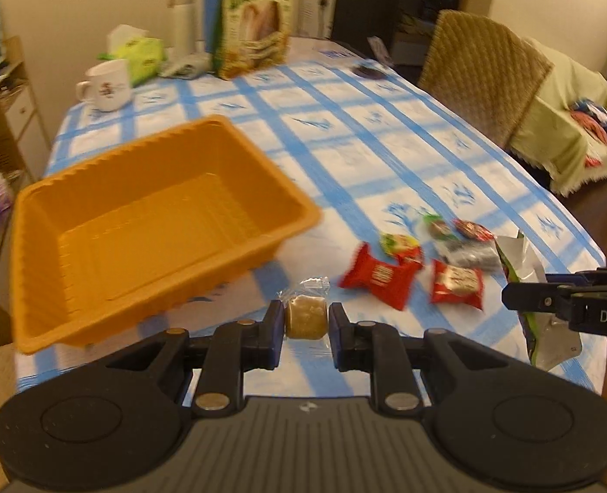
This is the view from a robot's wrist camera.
- Is point (579, 174) or is point (107, 245) the farther one from the camera?
A. point (579, 174)
B. point (107, 245)
- A.
- Could you check which is nearer to the camera, point (314, 13) or point (471, 27)?
A. point (314, 13)
B. point (471, 27)
- B.
- whats closer to the camera point (236, 476) or point (150, 57)
A. point (150, 57)
B. point (236, 476)
- B.
- Tell me the distance between point (472, 175) and point (236, 476).
A. 0.518 m
B. 0.335 m
- A.
- At what distance from the camera does point (472, 175) appear?
A. 0.274 m
B. 1.242 m
C. 0.751 m
D. 0.454 m
- D.
